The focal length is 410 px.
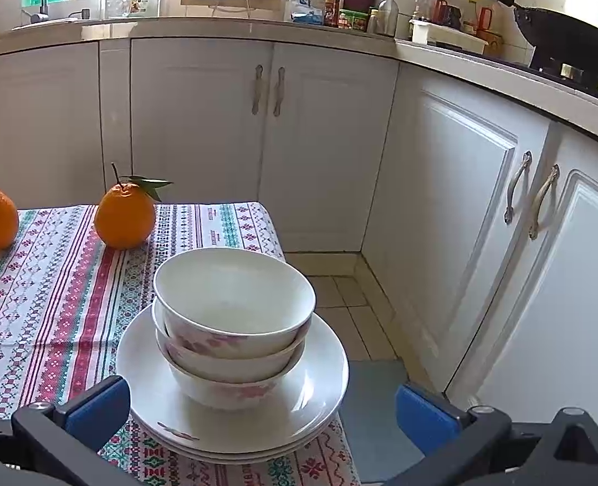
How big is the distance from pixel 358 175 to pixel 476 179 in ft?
1.698

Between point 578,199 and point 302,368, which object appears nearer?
point 302,368

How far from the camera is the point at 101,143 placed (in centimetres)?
105.7

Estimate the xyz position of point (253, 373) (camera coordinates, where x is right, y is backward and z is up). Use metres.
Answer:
(-0.028, -0.249, -0.082)

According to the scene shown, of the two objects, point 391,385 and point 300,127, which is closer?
point 391,385

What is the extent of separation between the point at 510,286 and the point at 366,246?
0.709 meters

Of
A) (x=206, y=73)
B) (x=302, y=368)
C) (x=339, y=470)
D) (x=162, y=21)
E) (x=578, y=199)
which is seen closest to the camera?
(x=339, y=470)

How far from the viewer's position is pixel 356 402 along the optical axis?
3.269ft

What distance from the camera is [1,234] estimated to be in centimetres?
43.4

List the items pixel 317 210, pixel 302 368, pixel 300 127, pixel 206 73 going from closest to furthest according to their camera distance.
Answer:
1. pixel 302 368
2. pixel 206 73
3. pixel 300 127
4. pixel 317 210

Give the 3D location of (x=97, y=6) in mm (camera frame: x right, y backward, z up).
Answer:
(-700, -1201, 889)

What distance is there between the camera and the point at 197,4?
1253 mm

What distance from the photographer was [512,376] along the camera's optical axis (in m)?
0.699

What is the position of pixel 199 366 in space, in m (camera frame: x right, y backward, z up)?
(-0.061, -0.243, -0.076)

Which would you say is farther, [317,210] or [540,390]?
[317,210]

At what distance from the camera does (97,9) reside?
1.196 metres

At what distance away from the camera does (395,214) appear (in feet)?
3.931

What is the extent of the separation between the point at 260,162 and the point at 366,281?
53.0 cm

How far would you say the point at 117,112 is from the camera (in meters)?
1.025

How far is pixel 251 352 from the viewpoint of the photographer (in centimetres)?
23.7

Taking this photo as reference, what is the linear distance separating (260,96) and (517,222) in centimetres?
74.3

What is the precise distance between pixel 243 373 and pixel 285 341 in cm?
3.4

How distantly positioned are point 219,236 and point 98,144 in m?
0.730
